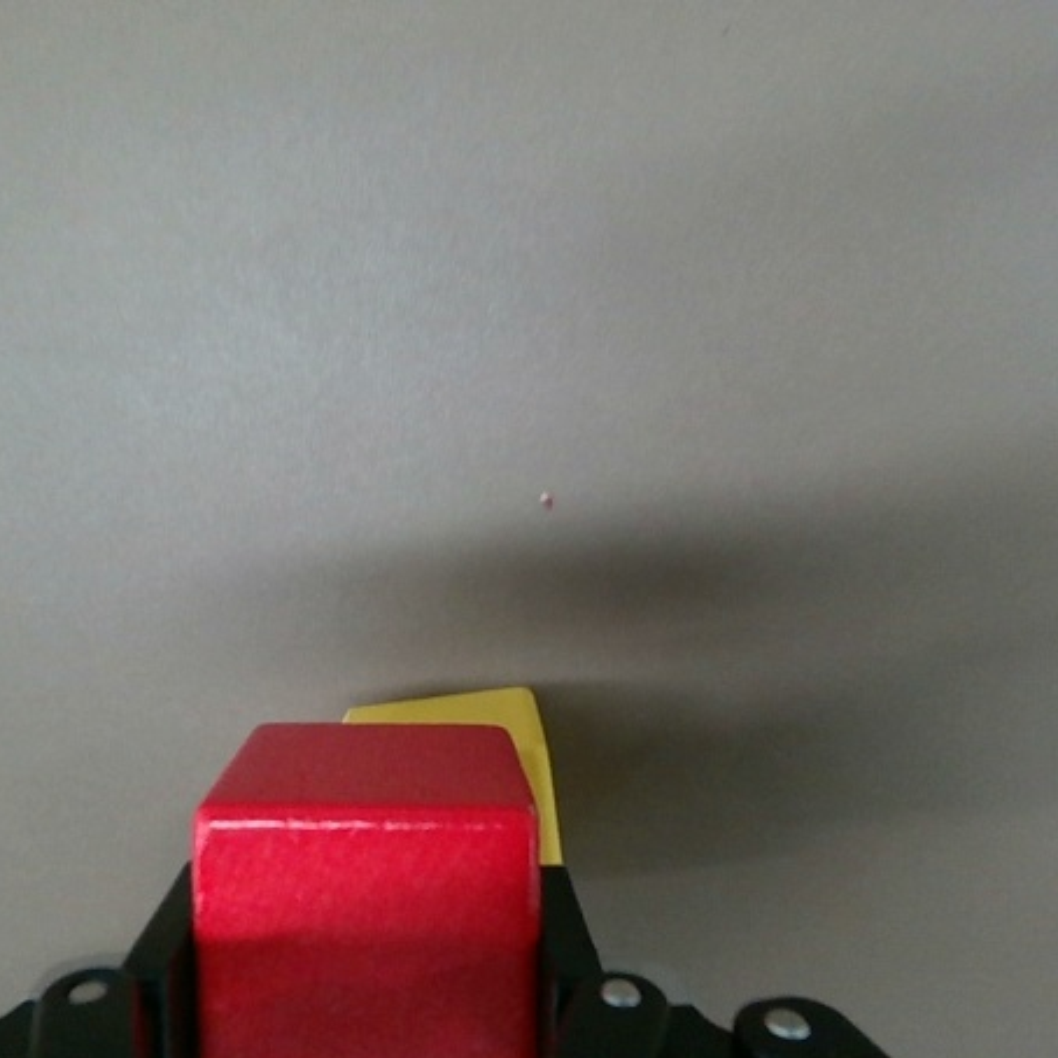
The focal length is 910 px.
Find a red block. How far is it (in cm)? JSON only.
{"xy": [364, 863], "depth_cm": 12.8}
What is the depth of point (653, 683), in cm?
23.7
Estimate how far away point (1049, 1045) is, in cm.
24.9
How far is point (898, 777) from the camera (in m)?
0.24
